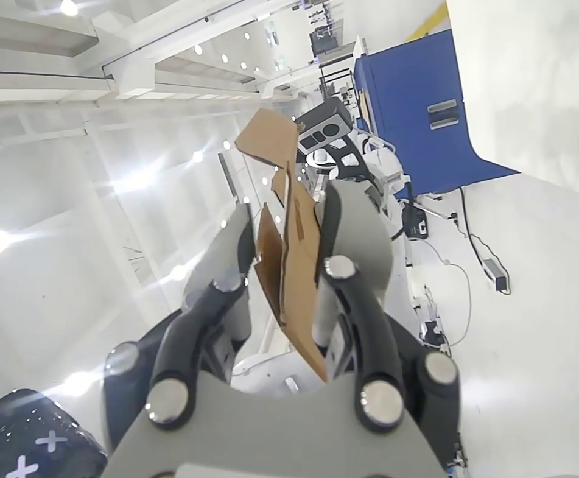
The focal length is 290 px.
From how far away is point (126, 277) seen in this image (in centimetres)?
431.2

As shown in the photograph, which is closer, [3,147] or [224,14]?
[3,147]

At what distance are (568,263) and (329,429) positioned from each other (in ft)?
6.231

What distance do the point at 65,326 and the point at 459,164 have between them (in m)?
4.441

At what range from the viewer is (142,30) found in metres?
4.084

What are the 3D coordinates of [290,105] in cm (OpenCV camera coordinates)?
(12.5, -361.3, 763.3)

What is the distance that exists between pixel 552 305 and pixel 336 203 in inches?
81.96

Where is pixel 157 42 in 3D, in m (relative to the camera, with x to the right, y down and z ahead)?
(-2.081, -3.138, 4.214)

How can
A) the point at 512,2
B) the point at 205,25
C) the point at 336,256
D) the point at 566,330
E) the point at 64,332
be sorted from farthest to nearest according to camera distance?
the point at 205,25
the point at 64,332
the point at 566,330
the point at 512,2
the point at 336,256

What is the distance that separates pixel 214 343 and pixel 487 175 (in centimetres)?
138.3

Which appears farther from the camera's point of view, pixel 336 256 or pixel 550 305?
pixel 550 305

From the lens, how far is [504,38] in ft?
1.316

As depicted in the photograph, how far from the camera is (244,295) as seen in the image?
0.088 meters

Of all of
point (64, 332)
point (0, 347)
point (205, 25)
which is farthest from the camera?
point (205, 25)

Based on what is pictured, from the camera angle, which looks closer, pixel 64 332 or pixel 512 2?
pixel 512 2

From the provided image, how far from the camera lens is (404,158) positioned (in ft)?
3.938

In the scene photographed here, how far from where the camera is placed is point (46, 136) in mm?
3477

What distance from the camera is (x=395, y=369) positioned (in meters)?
0.068

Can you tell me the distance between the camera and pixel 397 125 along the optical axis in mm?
1145

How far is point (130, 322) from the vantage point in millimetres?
4285

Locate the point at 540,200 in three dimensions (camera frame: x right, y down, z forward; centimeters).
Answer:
(130.5, -20.1, 153.5)

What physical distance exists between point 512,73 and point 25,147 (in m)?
4.728

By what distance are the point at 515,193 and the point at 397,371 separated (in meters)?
2.154
